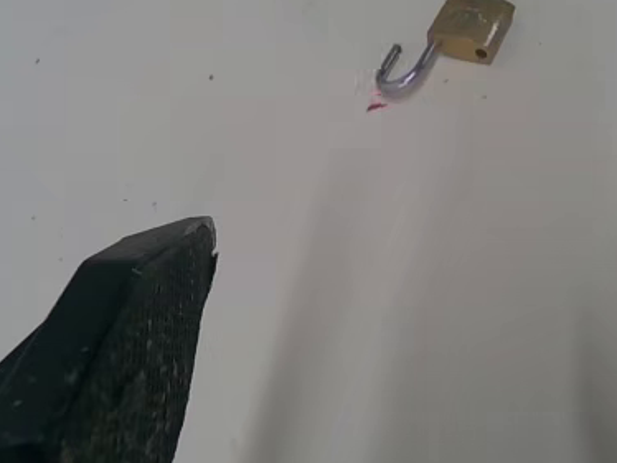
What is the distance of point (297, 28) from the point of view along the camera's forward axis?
24.9 cm

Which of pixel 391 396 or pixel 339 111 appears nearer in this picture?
pixel 391 396

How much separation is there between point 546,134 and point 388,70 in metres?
0.061

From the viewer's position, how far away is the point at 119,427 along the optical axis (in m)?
0.072

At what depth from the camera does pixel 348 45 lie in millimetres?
235

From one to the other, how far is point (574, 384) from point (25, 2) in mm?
307

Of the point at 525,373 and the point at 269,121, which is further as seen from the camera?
the point at 269,121

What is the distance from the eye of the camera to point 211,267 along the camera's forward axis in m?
0.107

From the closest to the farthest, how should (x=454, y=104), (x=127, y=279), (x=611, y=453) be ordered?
1. (x=127, y=279)
2. (x=611, y=453)
3. (x=454, y=104)

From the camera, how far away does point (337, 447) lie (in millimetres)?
166

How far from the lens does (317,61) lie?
0.236 meters

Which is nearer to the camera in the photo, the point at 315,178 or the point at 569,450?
the point at 569,450

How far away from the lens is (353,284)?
18.7 centimetres

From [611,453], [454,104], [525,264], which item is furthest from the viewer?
[454,104]

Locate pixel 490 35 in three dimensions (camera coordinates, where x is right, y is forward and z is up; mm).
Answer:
(60, 208, 65)

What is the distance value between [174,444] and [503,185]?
12.8 cm

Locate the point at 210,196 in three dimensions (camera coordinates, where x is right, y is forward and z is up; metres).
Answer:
(-0.032, 0.219, 0.011)

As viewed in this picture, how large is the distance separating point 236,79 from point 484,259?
12.0cm

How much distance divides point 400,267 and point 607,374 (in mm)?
61

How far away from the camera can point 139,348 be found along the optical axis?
0.076 meters

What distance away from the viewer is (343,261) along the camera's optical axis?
0.191 metres

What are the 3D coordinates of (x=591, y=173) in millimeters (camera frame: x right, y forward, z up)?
(80, 178, 16)

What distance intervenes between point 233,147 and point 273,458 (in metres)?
0.105
